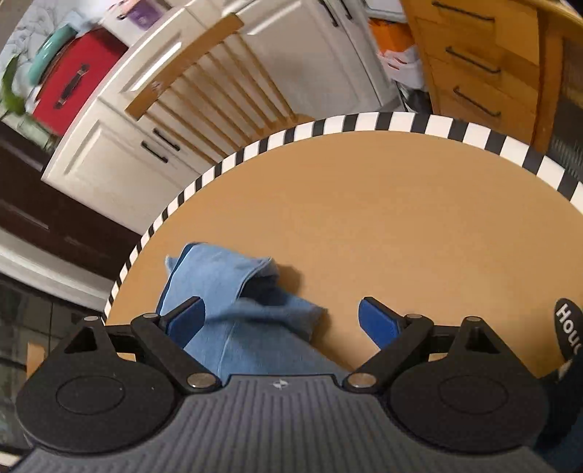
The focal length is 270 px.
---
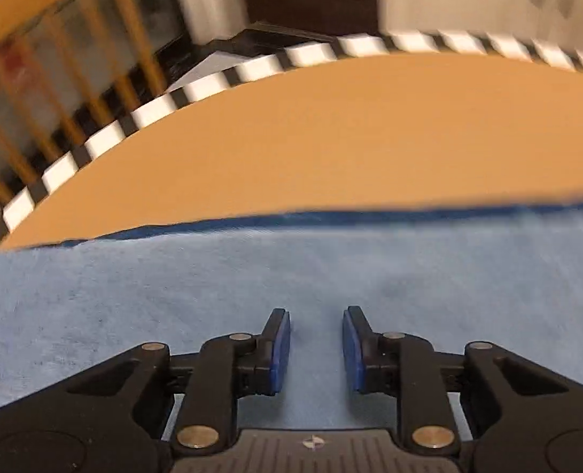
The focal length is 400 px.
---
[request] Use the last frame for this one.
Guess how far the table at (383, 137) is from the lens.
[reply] Somewhere near 21.8cm.
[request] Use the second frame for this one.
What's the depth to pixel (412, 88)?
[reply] 24.1cm.
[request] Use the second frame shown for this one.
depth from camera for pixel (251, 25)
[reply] 195.2cm or so.
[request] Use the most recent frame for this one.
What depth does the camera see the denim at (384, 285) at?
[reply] Roughly 16.3cm.
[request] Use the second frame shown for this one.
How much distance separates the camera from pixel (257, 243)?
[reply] Approximately 18.5cm.
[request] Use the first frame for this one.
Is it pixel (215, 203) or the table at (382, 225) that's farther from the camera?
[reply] It would be pixel (215, 203).
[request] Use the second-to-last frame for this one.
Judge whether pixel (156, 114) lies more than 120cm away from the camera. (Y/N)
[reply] N
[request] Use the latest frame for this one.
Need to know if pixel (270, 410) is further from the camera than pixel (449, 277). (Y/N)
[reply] N
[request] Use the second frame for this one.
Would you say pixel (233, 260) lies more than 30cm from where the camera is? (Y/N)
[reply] N
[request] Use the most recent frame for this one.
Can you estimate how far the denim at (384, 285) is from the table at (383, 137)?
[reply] Around 9.6cm.
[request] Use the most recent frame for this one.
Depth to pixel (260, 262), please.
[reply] Its depth is about 17.8cm.
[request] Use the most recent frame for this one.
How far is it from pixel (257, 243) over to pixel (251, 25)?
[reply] They're about 212.1cm apart.
